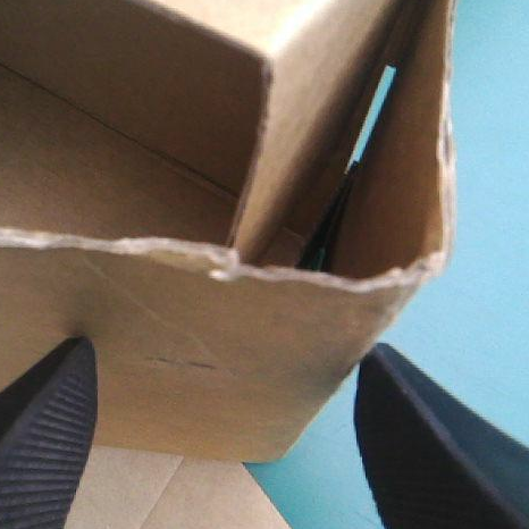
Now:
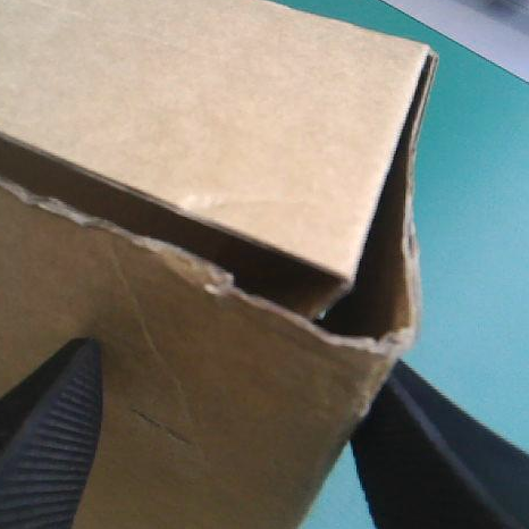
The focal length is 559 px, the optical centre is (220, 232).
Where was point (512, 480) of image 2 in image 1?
on the gripper
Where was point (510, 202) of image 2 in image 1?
out of view
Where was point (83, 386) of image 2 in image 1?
on the gripper
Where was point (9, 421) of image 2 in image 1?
on the gripper
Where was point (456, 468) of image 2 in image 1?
on the gripper
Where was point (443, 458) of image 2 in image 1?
on the gripper
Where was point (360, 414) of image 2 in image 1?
on the gripper
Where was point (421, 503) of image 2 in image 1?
on the gripper
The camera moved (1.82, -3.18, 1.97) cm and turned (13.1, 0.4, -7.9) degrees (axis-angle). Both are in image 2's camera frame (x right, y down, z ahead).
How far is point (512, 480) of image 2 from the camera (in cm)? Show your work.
Match in image 1: it moves with the camera, so can't triangulate
Estimated depth ≈ 7.1 cm
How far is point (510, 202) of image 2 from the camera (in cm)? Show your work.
Match in image 1: out of view, so can't triangulate
Estimated depth ≈ 35.8 cm
